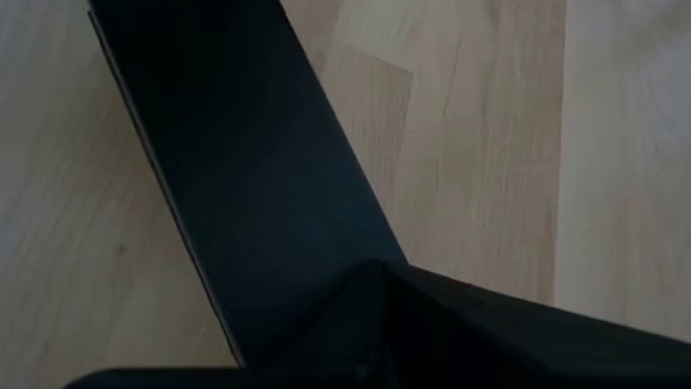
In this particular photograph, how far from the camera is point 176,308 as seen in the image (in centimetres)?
14.2

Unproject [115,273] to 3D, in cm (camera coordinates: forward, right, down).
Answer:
(14.0, -7.8, 2.7)

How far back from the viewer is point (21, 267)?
0.438 ft

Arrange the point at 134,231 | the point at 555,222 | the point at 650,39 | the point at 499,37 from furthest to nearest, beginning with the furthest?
the point at 650,39
the point at 499,37
the point at 555,222
the point at 134,231

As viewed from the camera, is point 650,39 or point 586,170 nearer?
point 586,170

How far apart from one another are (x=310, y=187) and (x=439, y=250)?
8.3cm

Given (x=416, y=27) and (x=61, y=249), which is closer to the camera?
(x=61, y=249)

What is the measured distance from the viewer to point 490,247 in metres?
0.183

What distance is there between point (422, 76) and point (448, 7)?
1.90 inches

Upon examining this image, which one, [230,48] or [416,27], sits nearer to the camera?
[230,48]

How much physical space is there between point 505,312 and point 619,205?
0.625 feet

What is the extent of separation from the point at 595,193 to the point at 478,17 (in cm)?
11.1

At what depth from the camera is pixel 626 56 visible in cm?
24.9

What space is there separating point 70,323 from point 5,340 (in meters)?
0.017

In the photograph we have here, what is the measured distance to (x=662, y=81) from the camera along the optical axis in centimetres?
25.1

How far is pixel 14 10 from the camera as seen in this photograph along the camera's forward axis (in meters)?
0.158

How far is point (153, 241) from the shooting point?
0.147 m

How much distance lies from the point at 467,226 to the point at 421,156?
0.037 metres

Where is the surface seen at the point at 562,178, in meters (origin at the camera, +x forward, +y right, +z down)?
(0.207, 0.109, -0.008)

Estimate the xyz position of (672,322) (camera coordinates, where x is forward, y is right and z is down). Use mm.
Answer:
(200, 161, 63)

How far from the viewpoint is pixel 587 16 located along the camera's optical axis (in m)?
0.250

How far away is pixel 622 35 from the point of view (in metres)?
0.254

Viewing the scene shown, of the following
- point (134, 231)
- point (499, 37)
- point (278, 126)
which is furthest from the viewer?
point (499, 37)
